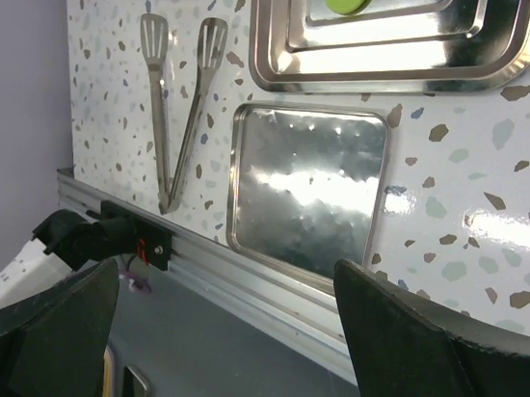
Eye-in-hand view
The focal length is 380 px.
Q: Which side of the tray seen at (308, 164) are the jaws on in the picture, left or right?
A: left
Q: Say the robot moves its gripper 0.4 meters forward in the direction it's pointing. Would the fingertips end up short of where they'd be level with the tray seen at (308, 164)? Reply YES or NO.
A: NO
